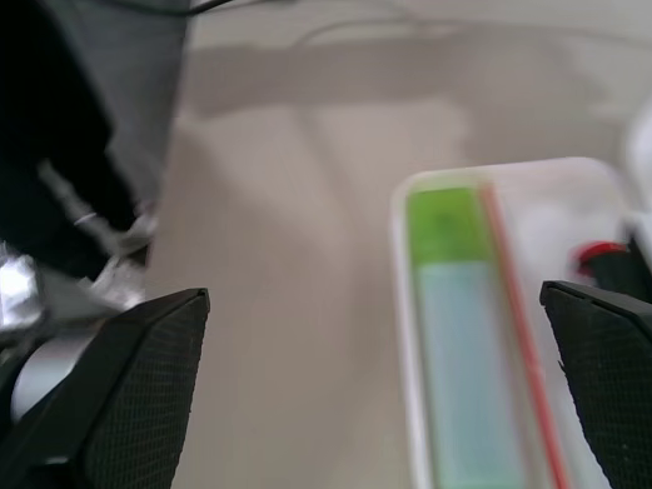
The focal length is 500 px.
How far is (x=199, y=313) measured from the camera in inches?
3.86

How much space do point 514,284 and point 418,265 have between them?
38 millimetres

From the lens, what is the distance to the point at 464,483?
0.152 m

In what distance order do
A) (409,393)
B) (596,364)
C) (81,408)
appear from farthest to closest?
(409,393) → (596,364) → (81,408)

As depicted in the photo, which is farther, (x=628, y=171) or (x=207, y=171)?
(x=207, y=171)

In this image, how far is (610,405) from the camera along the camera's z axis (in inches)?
3.01

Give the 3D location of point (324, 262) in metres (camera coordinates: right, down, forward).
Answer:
(0.000, 0.007, 0.210)

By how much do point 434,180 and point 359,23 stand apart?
0.142 metres

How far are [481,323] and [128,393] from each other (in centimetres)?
14.5

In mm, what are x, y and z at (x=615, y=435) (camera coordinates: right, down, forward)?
(45, 30, 75)

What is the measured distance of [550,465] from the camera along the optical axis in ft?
0.493

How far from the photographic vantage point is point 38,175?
31.52 inches

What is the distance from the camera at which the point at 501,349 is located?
0.175m

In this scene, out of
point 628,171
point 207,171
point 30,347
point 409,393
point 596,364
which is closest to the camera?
point 596,364

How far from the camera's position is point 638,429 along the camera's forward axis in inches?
2.72

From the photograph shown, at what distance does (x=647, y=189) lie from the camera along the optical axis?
193mm

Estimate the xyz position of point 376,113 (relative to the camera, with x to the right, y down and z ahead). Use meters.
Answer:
(0.026, -0.068, 0.258)

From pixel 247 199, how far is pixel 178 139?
0.065 metres

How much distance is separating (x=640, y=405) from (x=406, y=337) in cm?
11.6

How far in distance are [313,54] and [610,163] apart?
0.176m

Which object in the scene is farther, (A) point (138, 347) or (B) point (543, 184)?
(B) point (543, 184)

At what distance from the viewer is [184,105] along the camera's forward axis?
0.953ft

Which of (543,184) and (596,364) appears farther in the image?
(543,184)
